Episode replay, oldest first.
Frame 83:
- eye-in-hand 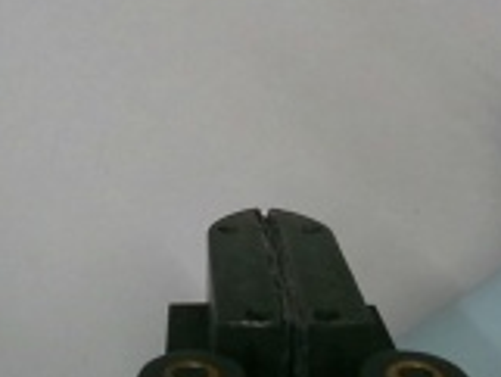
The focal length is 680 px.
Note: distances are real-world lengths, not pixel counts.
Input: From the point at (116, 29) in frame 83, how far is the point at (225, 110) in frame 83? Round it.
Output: approx. 4 centimetres
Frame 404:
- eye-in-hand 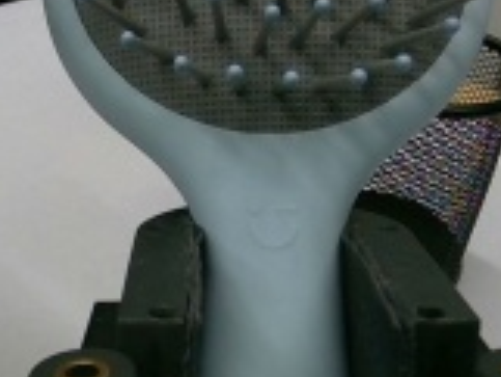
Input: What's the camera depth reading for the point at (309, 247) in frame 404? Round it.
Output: approx. 9 centimetres
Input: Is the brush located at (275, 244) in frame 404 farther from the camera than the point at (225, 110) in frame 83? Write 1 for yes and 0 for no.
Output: 0
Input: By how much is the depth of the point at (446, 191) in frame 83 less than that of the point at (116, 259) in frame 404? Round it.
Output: 15 centimetres
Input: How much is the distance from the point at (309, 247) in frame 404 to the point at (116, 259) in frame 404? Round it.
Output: approx. 23 centimetres
